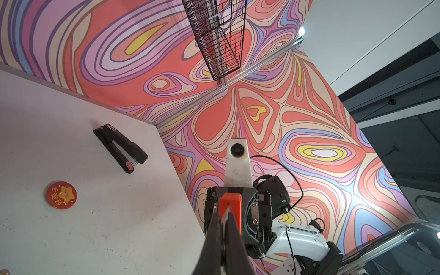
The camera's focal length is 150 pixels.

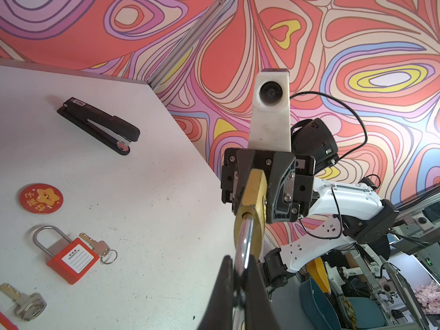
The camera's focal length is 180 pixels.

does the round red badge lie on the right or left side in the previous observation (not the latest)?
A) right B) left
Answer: B
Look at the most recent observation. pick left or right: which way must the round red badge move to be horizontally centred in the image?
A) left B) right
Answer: B
